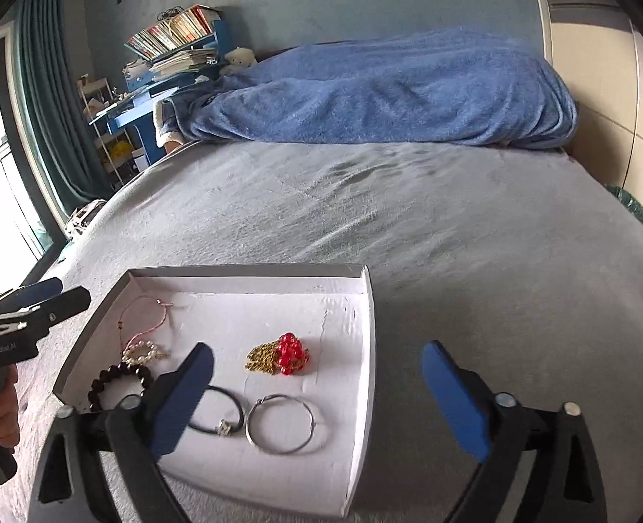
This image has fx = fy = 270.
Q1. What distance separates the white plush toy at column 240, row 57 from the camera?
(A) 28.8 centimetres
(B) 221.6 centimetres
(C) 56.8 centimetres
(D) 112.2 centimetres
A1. (D)

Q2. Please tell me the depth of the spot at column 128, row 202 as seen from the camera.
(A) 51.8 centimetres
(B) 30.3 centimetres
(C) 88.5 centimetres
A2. (A)

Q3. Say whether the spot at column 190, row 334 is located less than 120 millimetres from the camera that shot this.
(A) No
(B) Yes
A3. (A)

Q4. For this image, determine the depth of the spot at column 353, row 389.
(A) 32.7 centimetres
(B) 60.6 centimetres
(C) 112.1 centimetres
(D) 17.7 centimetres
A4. (D)

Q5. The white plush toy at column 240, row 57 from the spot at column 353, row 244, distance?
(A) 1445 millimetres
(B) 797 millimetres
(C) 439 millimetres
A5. (A)

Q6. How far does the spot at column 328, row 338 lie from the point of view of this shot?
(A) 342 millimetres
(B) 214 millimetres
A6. (B)

